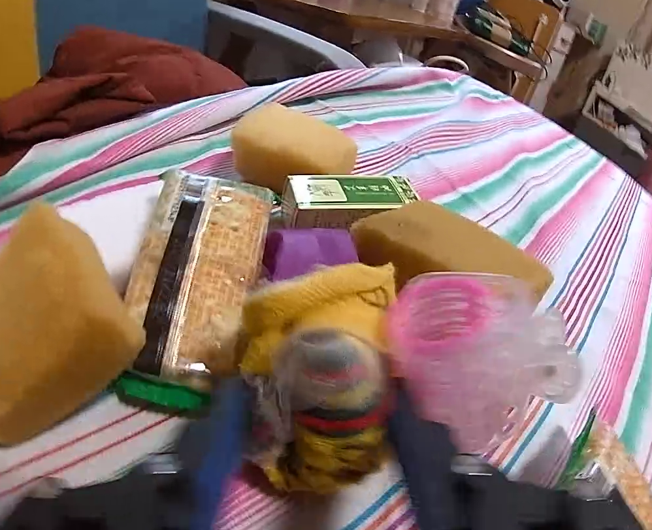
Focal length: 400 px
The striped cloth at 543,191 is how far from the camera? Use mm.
327 millimetres.
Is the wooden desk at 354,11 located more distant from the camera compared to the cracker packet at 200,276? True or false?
True.
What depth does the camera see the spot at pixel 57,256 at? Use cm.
10.3 centimetres.
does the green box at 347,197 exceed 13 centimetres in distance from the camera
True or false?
True.
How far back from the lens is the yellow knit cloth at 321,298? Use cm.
11.0 centimetres.
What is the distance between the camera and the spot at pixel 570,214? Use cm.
31.1 centimetres.
